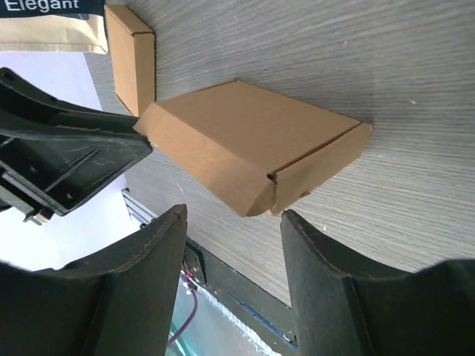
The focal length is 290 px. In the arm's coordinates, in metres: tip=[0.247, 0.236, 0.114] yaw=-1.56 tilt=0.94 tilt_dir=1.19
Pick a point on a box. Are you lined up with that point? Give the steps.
Box: at (261, 147)
Where the gripper would land if lowered straight down: (346, 157)
Offset right in the picture: about -0.011 m
Offset up in the picture: about 0.024 m
Picture right, in the arm's axes = (cos(yaw), sin(yaw)) = (cos(-1.56), sin(-1.56)) = (0.011, -1.000)
Picture up, in the arm's axes = (-sin(yaw), cos(yaw)) = (1.000, 0.011)
Move = offset right * picture right + offset up * picture up = -0.011 * (0.011, -1.000) + 0.024 * (1.000, 0.011) = (0.024, 0.011) m
Goal = tip + move = (0.247, 0.236) + (0.024, 0.011) = (0.271, 0.247) m
Length of the move = sqrt(0.024^2 + 0.011^2) = 0.026 m
Lined up (within 0.02 m)? 0.026 >= 0.02, so no
